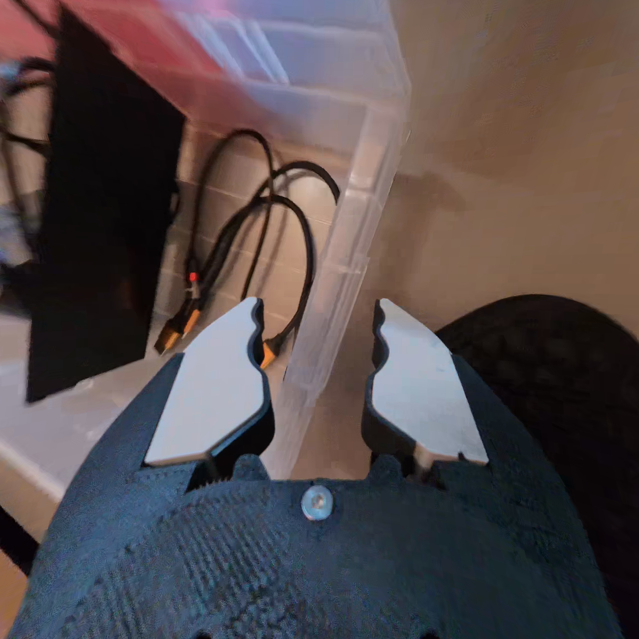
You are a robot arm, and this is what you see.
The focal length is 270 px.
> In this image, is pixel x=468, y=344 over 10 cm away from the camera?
Yes.
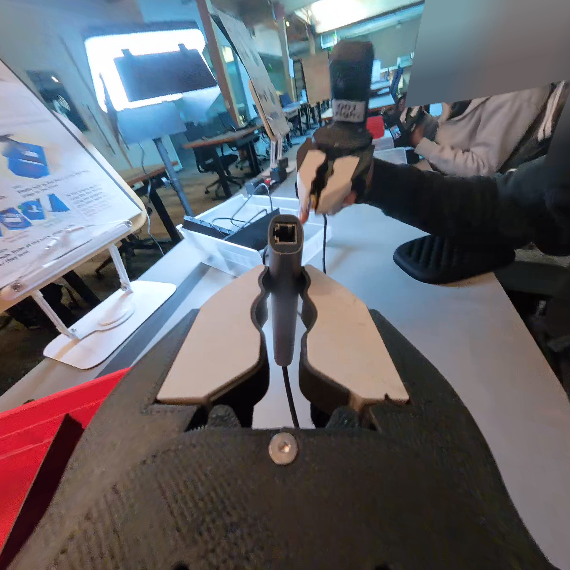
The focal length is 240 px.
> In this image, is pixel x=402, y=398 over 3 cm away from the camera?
Yes.
